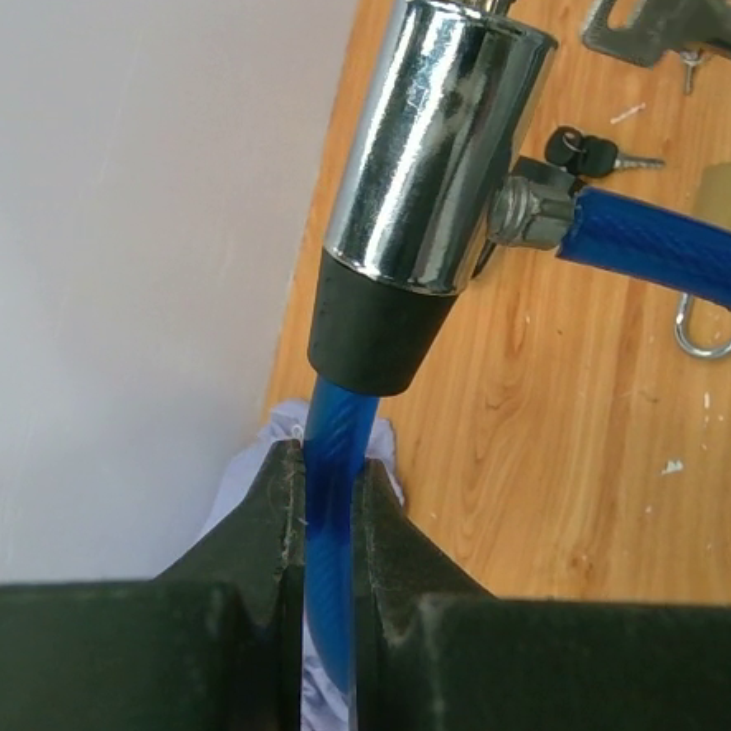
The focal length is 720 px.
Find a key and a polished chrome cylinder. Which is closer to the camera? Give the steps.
Key: at (603, 160), depth ≈ 49.4 cm
Polished chrome cylinder: at (461, 61), depth ≈ 9.4 cm
Compare the depths: 9.4 < 49.4
Closer to the camera: polished chrome cylinder
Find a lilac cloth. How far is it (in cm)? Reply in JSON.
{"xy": [330, 718], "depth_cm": 53.0}
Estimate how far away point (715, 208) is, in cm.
41.1
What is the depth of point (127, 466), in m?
0.711
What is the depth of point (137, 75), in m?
0.713
